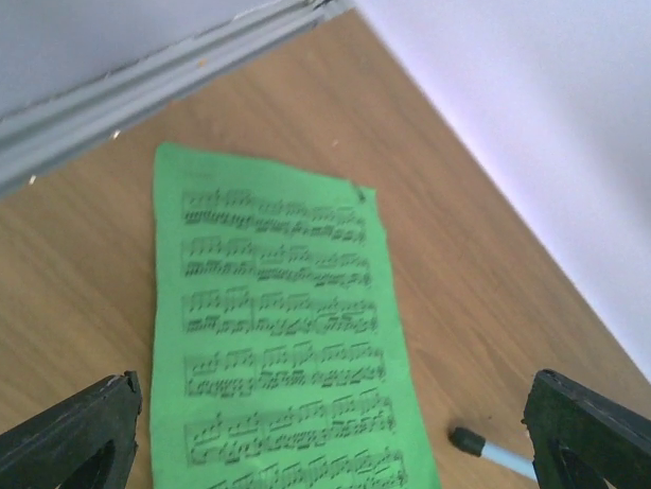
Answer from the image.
the spot at pixel (308, 403) range from camera (cm):
30
the spot at pixel (400, 389) or the spot at pixel (401, 191) farther away:
spot at pixel (401, 191)
the spot at pixel (140, 147) camera range (cm):
29
the spot at pixel (637, 368) camera depth (cm):
62
the spot at pixel (39, 444) depth (from camera) (cm):
6
